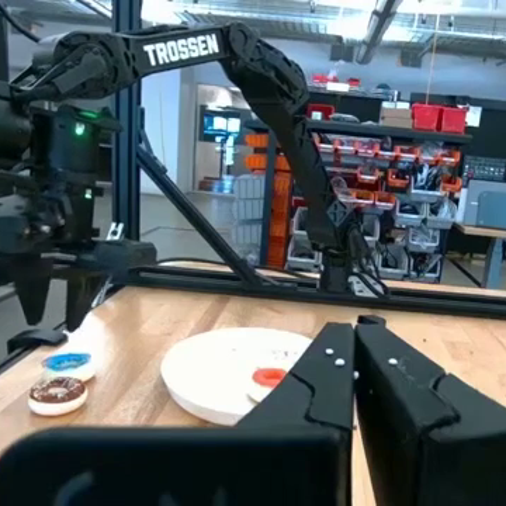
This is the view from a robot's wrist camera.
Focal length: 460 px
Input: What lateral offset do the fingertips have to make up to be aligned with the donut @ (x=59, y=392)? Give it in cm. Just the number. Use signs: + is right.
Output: -24.3
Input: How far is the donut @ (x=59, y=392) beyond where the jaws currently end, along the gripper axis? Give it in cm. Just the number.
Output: 25.2
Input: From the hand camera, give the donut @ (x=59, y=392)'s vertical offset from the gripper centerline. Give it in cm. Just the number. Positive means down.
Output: +21.1
